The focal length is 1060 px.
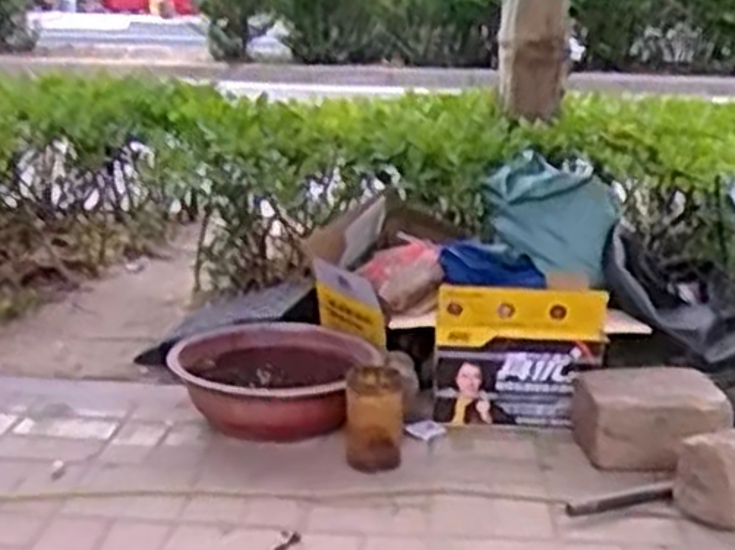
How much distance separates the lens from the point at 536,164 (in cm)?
222.0

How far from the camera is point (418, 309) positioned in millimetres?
2010

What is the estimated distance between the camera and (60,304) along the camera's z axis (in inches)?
96.67

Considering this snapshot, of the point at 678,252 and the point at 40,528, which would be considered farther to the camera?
the point at 678,252

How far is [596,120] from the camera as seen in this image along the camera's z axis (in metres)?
2.656

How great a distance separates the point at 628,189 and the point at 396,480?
3.544 feet

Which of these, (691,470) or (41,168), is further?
(41,168)

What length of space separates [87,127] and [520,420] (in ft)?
3.872

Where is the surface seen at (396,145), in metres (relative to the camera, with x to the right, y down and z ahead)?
(0.062, -0.281, 2.318)

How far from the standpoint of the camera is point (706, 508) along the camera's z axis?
1568 mm

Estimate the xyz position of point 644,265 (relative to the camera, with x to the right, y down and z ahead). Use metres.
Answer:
(0.565, -0.019, 2.165)

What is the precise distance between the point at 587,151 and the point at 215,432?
1213 mm

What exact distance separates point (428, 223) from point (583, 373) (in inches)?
23.47

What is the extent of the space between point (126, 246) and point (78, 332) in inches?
20.65

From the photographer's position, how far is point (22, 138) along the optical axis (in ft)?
8.408

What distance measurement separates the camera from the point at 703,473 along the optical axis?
1.569 m

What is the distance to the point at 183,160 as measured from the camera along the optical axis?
94.66 inches

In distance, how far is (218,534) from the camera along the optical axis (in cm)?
151.9

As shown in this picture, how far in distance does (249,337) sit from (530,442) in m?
0.537

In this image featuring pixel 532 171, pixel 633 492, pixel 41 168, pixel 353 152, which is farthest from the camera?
pixel 41 168

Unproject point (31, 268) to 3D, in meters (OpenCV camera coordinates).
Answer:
(-0.790, -0.015, 2.504)

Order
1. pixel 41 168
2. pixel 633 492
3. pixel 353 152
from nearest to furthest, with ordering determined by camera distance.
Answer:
pixel 633 492
pixel 353 152
pixel 41 168

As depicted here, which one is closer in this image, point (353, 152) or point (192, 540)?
point (192, 540)
